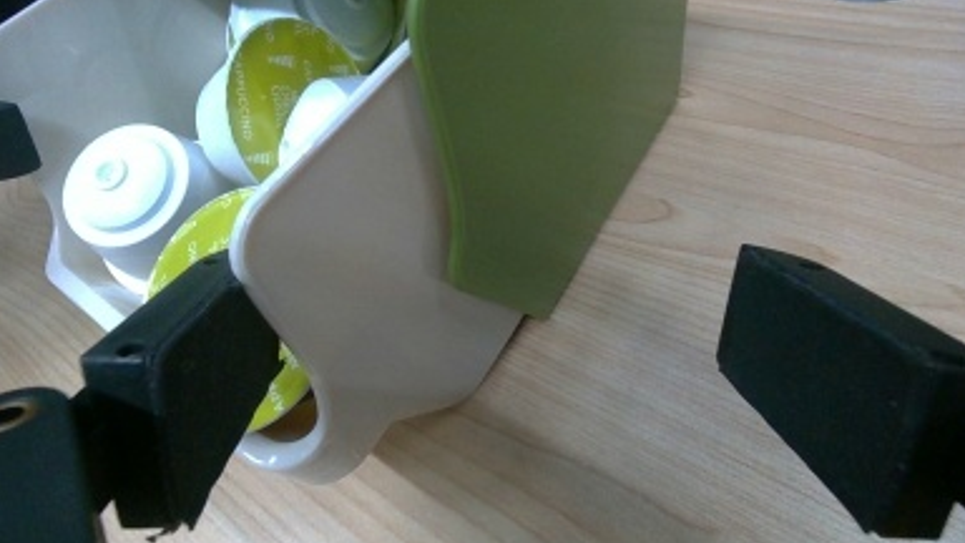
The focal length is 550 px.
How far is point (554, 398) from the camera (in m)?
0.169
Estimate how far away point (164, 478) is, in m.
0.062
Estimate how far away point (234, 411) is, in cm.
7.6
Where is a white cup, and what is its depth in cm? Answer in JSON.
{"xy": [139, 182], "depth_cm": 15.1}
